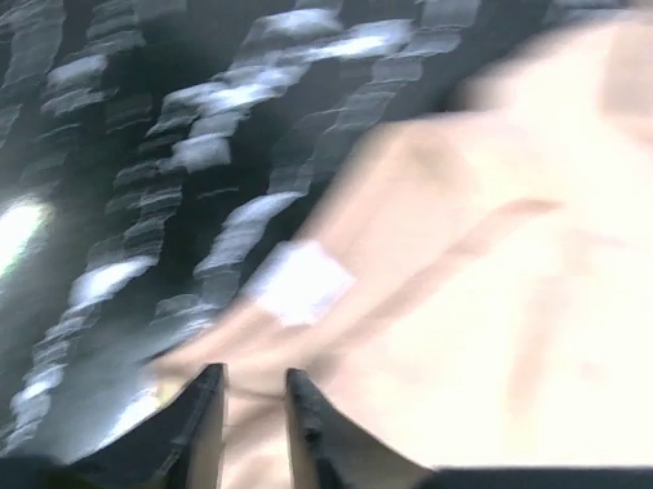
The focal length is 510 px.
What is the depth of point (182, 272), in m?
0.230
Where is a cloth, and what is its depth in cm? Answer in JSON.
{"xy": [493, 328], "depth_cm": 28.6}
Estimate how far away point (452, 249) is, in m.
0.267
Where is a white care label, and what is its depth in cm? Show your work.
Location: (298, 284)
Edge pixels: (270, 312), (327, 253)
Size in pixels = √((327 - 270)² + (312 - 253)²) = 82 px
True size ≈ 4.0 cm
Depth = focal length · true size / size in pixels = 510 · 4.0 / 82 = 24.9 cm
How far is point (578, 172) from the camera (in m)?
0.283
